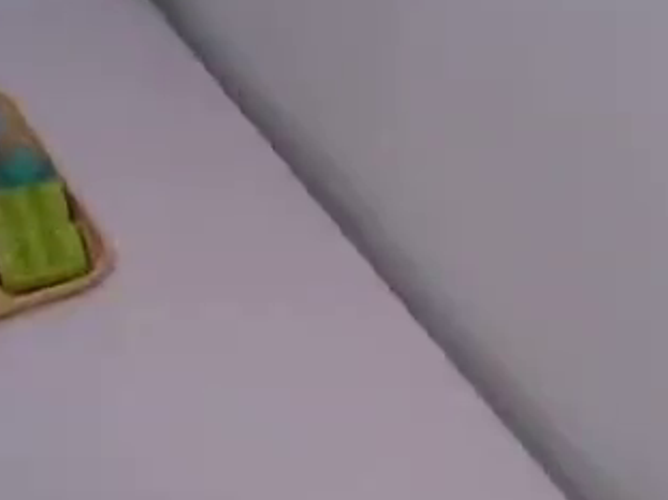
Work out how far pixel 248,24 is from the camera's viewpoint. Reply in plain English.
Pixel 248,24 appears at a camera distance of 30.3in.
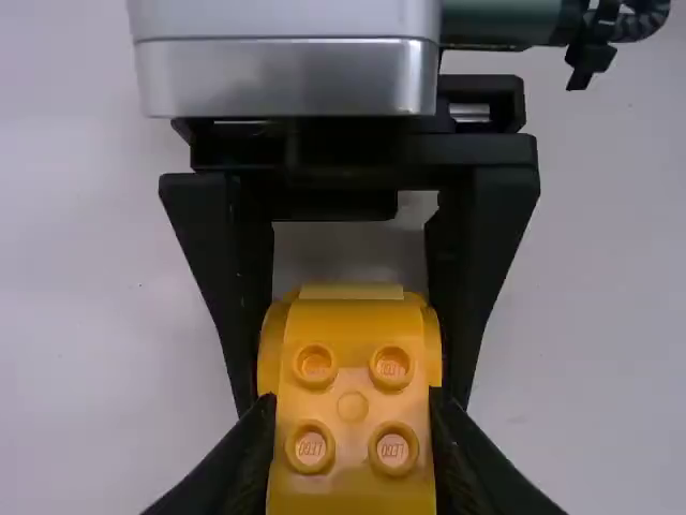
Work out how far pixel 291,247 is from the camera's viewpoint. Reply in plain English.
Pixel 291,247 appears at a camera distance of 7.2in.
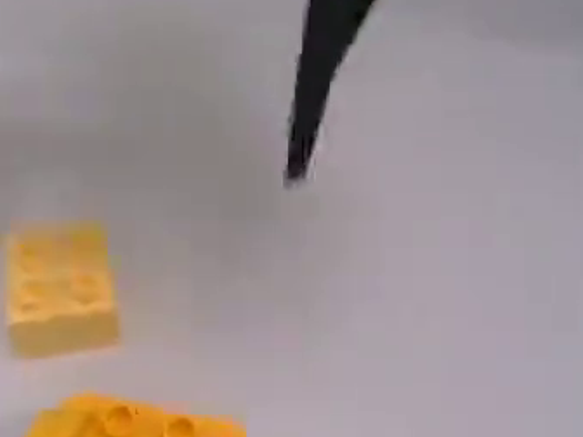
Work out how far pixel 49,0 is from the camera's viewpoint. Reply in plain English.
Pixel 49,0 appears at a camera distance of 13.7in.
